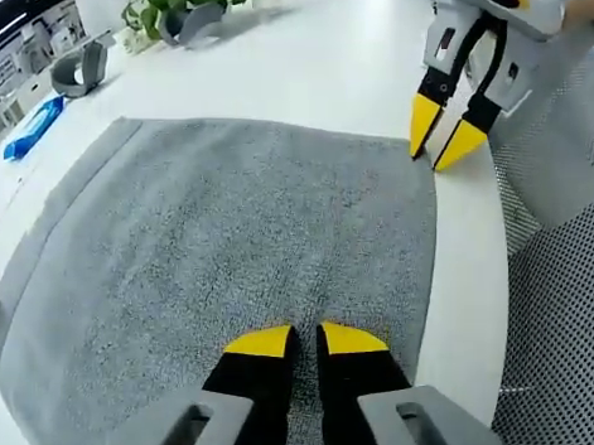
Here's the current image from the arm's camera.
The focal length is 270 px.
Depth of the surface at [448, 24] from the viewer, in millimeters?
It's about 121mm away.
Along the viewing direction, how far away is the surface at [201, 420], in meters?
It's roughly 0.05m from the lens.
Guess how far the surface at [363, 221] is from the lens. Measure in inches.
The surface at [363, 221] sits about 6in away.
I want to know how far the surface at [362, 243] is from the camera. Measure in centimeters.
15cm, roughly.
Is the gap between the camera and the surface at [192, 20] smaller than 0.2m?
No
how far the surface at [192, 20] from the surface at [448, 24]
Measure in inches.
I'd say 18in.
